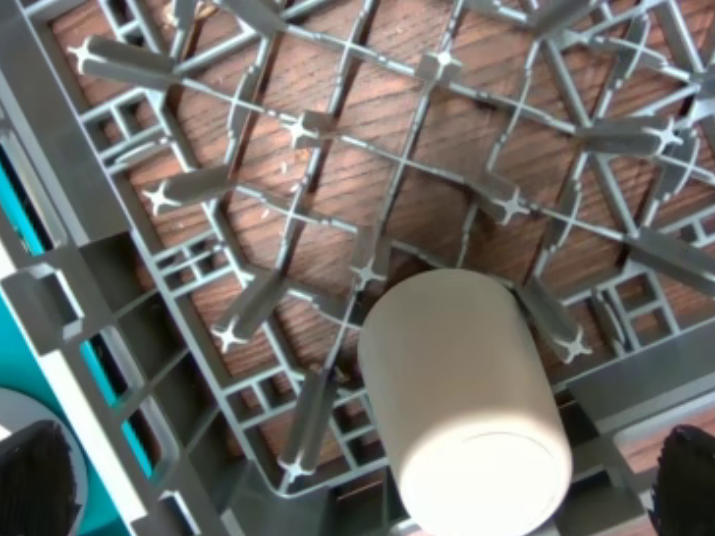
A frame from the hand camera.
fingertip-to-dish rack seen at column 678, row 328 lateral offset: right by 144mm
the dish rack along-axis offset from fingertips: 173mm
